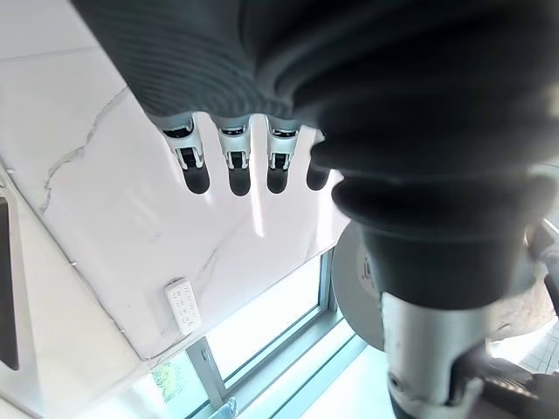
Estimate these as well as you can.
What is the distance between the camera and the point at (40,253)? 47.6 centimetres
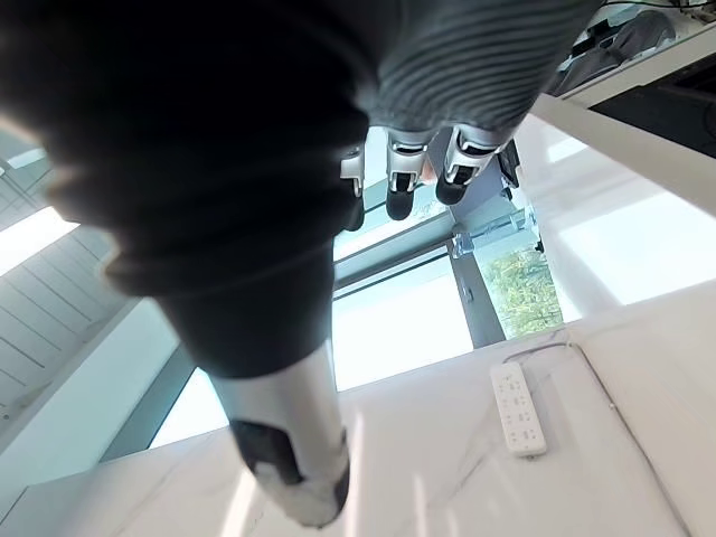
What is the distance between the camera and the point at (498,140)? 10.7 centimetres
